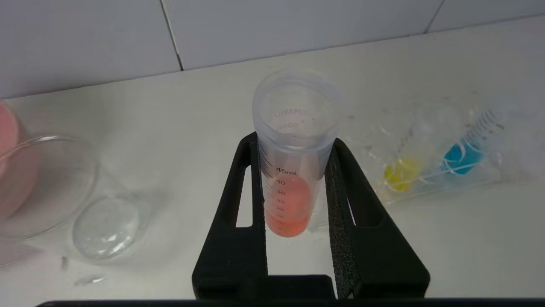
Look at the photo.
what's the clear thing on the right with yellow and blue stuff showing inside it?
a clear plastic bag with tubes in it

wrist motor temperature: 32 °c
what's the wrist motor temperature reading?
the wrist motor is at 32 °c.

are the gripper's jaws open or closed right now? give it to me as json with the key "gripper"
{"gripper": "closed"}

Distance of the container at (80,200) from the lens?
Approximately 29.3 cm.

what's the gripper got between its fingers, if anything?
a clear tube with red-orange contents

